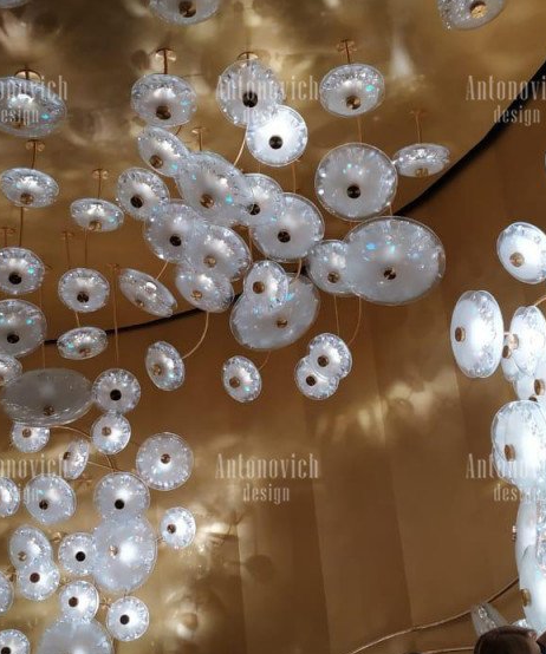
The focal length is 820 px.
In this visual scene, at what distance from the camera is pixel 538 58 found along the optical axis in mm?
4056

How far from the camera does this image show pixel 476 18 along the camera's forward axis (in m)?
3.19

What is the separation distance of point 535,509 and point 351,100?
1.74m

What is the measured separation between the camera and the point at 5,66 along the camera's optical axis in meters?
3.73

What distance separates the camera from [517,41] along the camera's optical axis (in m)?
3.94

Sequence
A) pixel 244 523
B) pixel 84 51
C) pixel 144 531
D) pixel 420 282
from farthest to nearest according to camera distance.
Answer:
pixel 244 523 > pixel 144 531 > pixel 84 51 > pixel 420 282

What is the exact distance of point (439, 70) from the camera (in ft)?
13.4

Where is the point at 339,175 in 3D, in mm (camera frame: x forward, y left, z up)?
(3173, -255, 583)

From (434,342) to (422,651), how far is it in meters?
1.76

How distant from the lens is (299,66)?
3980 mm

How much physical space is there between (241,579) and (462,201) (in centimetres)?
295

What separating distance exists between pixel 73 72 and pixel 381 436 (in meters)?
2.85

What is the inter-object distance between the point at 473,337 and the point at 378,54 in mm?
1517

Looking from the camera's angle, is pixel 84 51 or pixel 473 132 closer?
pixel 84 51

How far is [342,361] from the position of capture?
4.32m

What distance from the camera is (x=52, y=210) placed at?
503 cm

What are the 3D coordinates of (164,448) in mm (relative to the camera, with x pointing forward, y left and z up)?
(4712, 626, -701)

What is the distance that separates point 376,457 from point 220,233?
2.36 metres

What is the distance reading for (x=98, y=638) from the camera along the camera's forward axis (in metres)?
4.33

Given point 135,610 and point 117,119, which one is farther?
point 135,610

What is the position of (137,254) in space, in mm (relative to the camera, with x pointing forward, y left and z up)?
(5642, 936, 502)

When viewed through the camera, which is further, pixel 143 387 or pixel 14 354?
pixel 143 387

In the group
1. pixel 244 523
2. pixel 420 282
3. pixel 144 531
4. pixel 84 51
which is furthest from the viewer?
pixel 244 523
